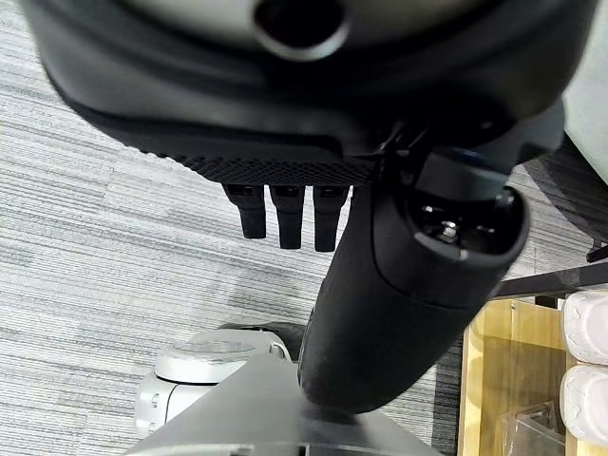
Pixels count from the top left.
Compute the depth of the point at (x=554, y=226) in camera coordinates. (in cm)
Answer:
Roughly 66.5 centimeters.
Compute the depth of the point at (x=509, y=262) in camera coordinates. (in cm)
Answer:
Roughly 5.1 centimeters.
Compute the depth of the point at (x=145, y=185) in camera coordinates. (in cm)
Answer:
Roughly 49.9 centimeters.
